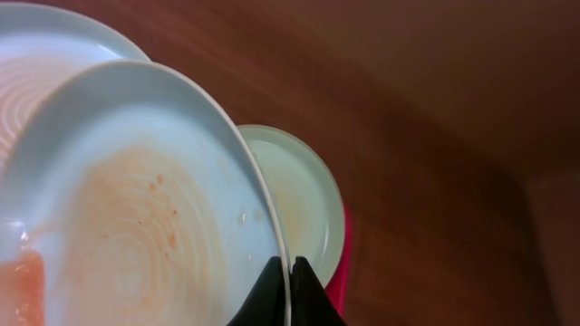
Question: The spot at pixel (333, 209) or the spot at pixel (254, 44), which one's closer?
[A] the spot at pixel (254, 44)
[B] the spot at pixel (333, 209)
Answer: [B]

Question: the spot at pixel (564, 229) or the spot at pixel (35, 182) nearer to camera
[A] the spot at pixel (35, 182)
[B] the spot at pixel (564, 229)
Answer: [A]

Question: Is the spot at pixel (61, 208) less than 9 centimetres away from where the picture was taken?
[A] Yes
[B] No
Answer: [B]

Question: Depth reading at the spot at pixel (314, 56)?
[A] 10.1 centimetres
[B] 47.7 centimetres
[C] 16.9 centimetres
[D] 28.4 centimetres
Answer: [B]

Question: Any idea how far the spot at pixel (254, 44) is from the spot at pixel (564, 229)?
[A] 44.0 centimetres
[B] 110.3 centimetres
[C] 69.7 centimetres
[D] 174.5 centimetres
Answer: [C]

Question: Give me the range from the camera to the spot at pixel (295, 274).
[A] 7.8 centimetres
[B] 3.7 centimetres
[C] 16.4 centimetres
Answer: [A]

